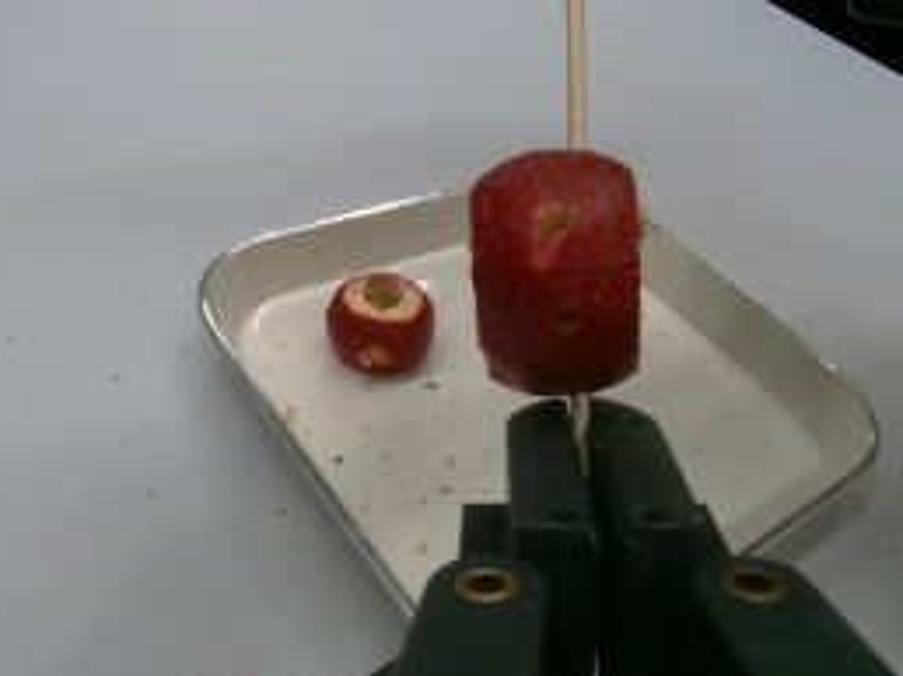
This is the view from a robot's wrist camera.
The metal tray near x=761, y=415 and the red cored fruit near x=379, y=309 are 12 cm apart.
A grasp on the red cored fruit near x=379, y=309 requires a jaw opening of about 3 cm.
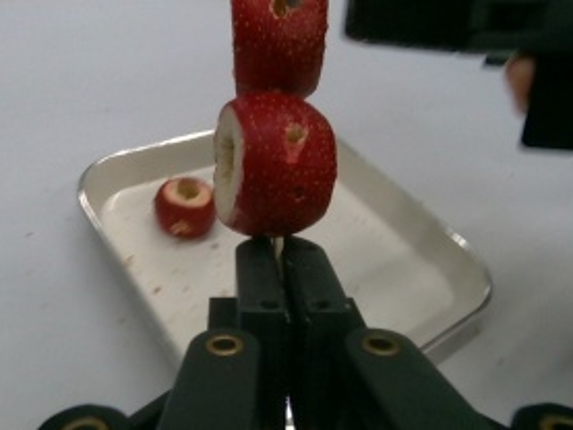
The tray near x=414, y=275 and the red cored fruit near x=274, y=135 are 16 cm apart.
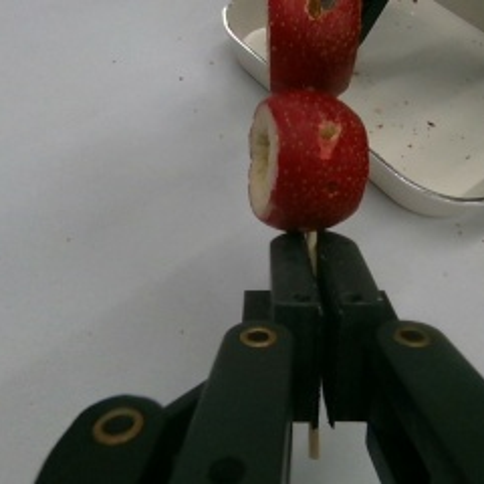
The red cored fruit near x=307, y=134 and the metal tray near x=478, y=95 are 17 cm apart.
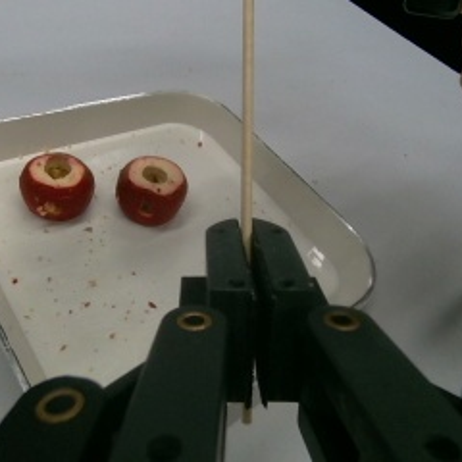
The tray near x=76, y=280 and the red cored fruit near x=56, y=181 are 4 cm apart.
